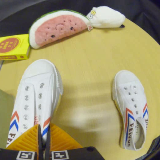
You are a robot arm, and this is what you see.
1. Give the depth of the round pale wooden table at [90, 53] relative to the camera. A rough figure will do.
14 in.
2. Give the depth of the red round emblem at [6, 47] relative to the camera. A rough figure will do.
14 in.
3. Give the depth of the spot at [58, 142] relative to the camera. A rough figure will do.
3 in.
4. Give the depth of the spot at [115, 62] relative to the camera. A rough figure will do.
13 in.
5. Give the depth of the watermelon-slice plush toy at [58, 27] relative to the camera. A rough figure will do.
14 in.
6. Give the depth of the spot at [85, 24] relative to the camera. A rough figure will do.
15 in.
